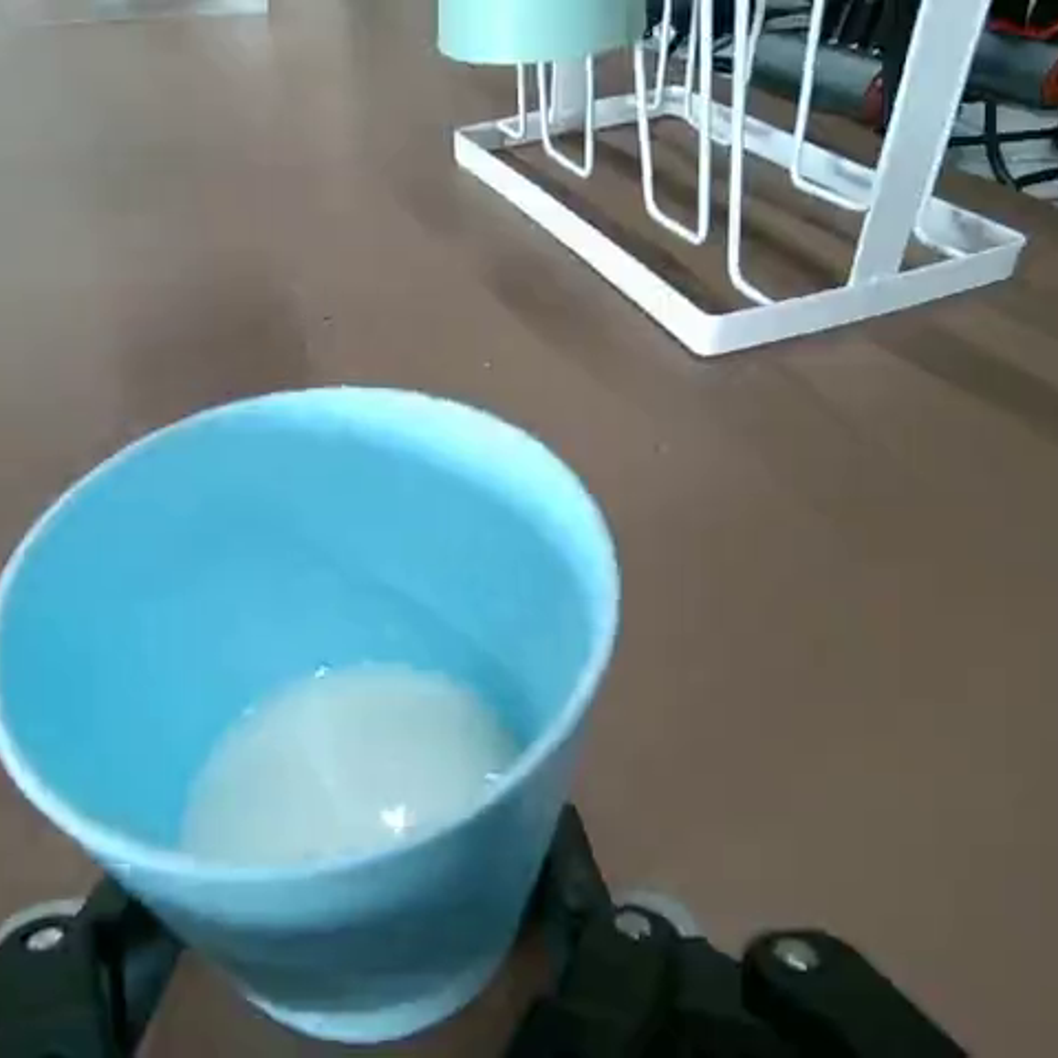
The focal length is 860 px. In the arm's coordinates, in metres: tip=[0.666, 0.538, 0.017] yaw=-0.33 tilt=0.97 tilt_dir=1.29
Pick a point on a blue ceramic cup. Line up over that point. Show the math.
Blue ceramic cup: pixel (349, 884)
Going straight down, the gripper lands at: (368, 831)
Offset right in the image: about 0.008 m (measured parallel to the ground, though from here the point appears left of the landing spot)
Offset up in the image: about -0.043 m
Image right, in the arm's axes = (cos(yaw), sin(yaw)) = (cos(-0.33), sin(-0.33)) = (0.946, -0.324)
Image up, in the arm's axes = (-sin(yaw), cos(yaw)) = (0.324, 0.946)
Move = offset right * image right + offset up * image up = 0.008 * (0.946, -0.324) + (-0.043) * (0.324, 0.946) = (-0.006, -0.043) m
Goal = tip + move = (0.666, 0.538) + (-0.006, -0.043) = (0.660, 0.495) m
Distance to move = sqrt((-0.006)^2 + (-0.043)^2) = 0.043 m
Lined up before moving (within 0.02 m)? 0.043 >= 0.02, so no
